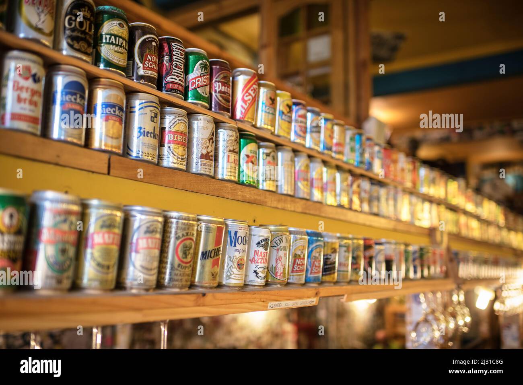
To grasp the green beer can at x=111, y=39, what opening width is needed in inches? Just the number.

2.1

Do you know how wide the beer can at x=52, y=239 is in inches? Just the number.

2.7

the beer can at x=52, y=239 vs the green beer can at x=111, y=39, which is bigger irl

beer can

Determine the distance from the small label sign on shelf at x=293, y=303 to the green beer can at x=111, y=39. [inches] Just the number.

23.5

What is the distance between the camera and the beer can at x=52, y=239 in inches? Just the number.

38.6

